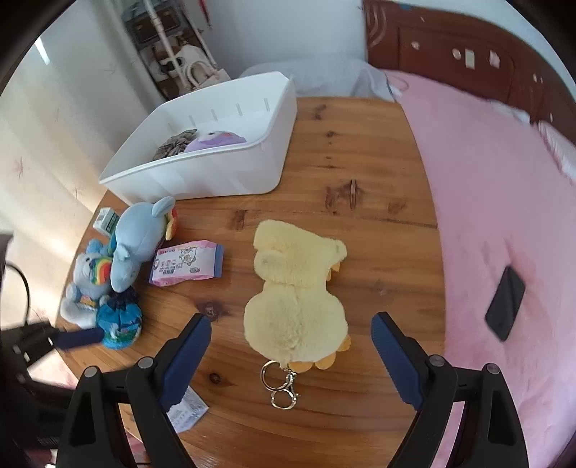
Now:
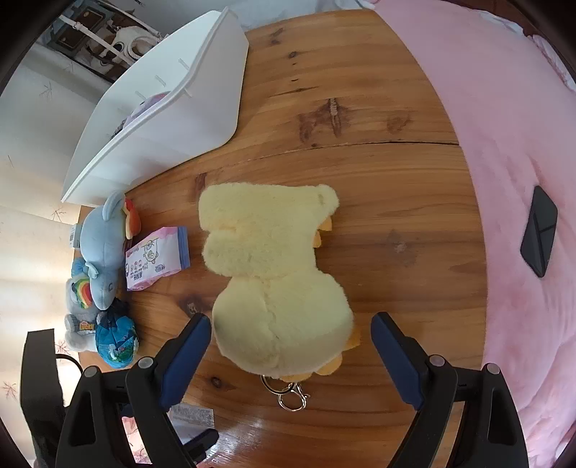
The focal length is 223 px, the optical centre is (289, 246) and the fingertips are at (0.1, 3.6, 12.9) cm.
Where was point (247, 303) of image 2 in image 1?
[284, 299]
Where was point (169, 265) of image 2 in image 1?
[204, 270]
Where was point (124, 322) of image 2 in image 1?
[134, 309]
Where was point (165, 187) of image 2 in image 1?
[204, 210]
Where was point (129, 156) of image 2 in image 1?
[190, 172]
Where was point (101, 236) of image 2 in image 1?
[144, 227]
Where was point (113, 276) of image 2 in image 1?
[137, 266]
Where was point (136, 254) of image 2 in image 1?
[171, 254]
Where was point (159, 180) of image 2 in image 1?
[201, 203]
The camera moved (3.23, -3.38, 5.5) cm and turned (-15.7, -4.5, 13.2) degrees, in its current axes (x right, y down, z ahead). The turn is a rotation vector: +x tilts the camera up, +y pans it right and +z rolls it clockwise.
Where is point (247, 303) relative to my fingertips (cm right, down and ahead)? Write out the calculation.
Match in image 1: (284, 299)
Lens distortion: small
With the camera's turn undone = (284, 299) rotated by (15.7, 4.5, -13.2) degrees = (306, 235)
Shift in y = 235 - 303 = -68 px
Pixels from centre = 235 - 246 = -11 px
Depth = (focal length * move down - pixels from centre * move ahead) / shift = (223 * (-3.38) - (-11) * 5.5) / (-68) = (-753.74 - (-60.5)) / (-68) = -693.24 / (-68) = 10.2 cm
Right of the camera = (x - centre x) * depth / focal length = (247 - 289) * 10.2 / 223 = -1.9 cm
Down from the camera = (y - centre y) * depth / focal length = (303 - 246) * 10.2 / 223 = 2.6 cm
From the fingertips = (right, down, depth) - fingertips = (-1.9, 2.6, 10.2) - (0.1, 3.6, 12.9) = (-2.0, -1.0, -2.7) cm
If I closed now, would that point be between the fingertips? maybe
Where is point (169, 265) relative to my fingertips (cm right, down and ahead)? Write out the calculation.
Match in image 1: (204, 270)
Lens distortion: too large to triangulate
Depth by eye ~ 17.0 cm
Right of the camera ~ -10.2 cm
Down from the camera ~ 1.6 cm
From the fingertips = (right, down, depth) - fingertips = (-10.2, 1.6, 17.0) - (0.1, 3.6, 12.9) = (-10.3, -2.0, 4.1) cm
If I closed now, would that point be between the fingertips? no
